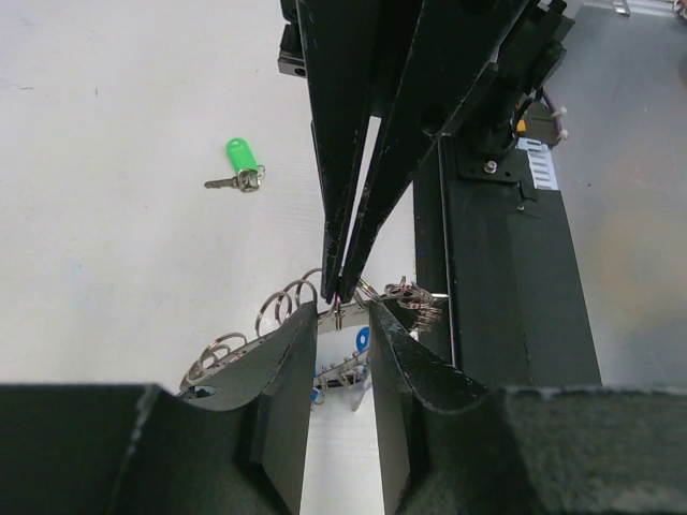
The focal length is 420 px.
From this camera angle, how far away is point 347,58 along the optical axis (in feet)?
0.361

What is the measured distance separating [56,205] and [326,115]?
1.203 feet

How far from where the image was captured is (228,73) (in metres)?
0.479

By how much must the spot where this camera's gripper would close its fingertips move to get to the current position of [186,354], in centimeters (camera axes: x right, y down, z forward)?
(-12.7, 5.6, 19.0)

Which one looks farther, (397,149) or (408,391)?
(397,149)

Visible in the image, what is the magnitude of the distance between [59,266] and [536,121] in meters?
0.531

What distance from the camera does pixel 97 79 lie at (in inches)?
17.77

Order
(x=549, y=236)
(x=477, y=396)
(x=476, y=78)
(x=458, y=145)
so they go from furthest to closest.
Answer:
(x=458, y=145) > (x=549, y=236) > (x=476, y=78) > (x=477, y=396)

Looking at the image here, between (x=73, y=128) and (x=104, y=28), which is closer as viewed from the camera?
(x=73, y=128)

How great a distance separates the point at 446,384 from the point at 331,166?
80 mm

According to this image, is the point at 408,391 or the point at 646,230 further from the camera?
the point at 646,230

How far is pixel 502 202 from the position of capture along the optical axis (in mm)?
446

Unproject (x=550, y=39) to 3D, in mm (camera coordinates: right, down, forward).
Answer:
(178, -196, 363)

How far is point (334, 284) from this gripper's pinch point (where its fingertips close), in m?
0.016

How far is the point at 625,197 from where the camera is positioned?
472mm

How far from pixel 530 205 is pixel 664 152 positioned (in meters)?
0.218

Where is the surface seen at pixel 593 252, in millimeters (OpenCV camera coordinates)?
(257, -12, 434)

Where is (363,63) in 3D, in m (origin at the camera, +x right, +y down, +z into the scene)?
(0.005, -0.053, 0.110)

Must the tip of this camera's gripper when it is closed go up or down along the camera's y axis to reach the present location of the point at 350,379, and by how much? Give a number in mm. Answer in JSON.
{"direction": "down", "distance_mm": 76}

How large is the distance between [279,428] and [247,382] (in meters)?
0.011

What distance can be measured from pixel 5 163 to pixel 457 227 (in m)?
0.440

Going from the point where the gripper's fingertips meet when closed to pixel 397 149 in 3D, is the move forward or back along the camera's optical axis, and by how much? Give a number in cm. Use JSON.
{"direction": "back", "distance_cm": 2.4}

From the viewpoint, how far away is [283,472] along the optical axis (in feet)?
0.267

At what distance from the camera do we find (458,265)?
409 mm

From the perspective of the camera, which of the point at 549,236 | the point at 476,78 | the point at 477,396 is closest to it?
the point at 477,396

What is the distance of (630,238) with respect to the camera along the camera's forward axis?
0.448 m

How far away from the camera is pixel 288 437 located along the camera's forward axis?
86mm
